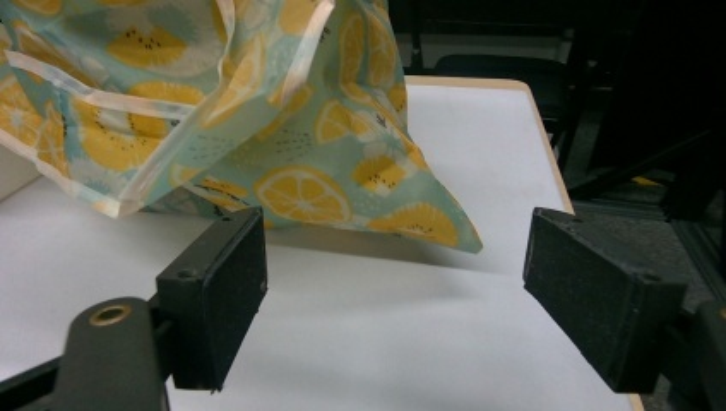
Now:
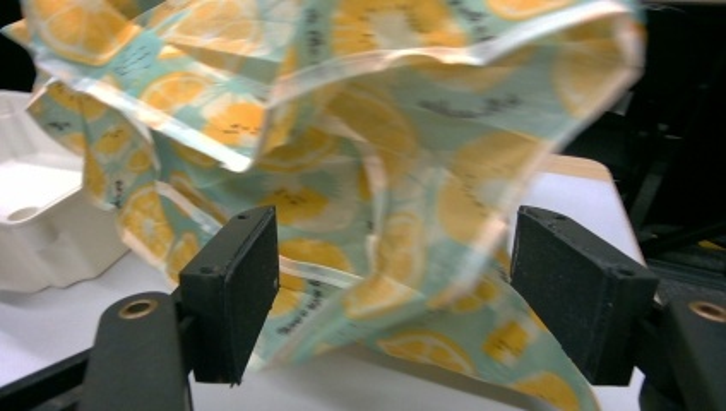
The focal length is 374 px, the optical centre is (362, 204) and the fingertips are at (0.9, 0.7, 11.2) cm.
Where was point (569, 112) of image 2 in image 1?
out of view
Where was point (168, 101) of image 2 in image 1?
out of view
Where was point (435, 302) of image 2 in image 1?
[274, 95]
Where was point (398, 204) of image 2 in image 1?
[249, 31]
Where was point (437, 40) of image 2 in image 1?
out of view
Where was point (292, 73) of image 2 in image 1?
out of view
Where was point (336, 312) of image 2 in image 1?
[187, 128]
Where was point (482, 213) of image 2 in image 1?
[315, 4]
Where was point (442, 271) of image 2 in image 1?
[279, 65]
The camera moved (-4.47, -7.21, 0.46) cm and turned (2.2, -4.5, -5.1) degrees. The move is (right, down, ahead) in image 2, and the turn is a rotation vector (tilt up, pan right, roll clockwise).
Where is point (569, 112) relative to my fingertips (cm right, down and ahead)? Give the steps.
Match in image 1: out of view, so can't triangulate
Depth ~ 12.8 cm
Right of the camera = (x - centre x) * depth / focal length = (569 - 362) * 12.8 / 374 = 7.1 cm
Down from the camera = (y - centre y) * depth / focal length = (112 - 204) * 12.8 / 374 = -3.1 cm
From the fingertips = (right, down, depth) - fingertips = (7.1, -3.1, 12.8) - (0.9, 0.7, 11.2) = (6.2, -3.8, 1.6) cm
Is that point where the fingertips would close? no
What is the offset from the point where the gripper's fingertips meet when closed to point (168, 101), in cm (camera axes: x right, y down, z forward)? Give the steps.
Match in image 1: out of view, so can't triangulate
Depth ~ 15.4 cm
Right of the camera = (x - centre x) * depth / focal length = (168 - 362) * 15.4 / 374 = -8.0 cm
Down from the camera = (y - centre y) * depth / focal length = (101 - 204) * 15.4 / 374 = -4.2 cm
From the fingertips = (right, down, depth) - fingertips = (-8.0, -4.2, 15.4) - (0.9, 0.7, 11.2) = (-8.9, -4.9, 4.2) cm
Is that point where the fingertips would close? no
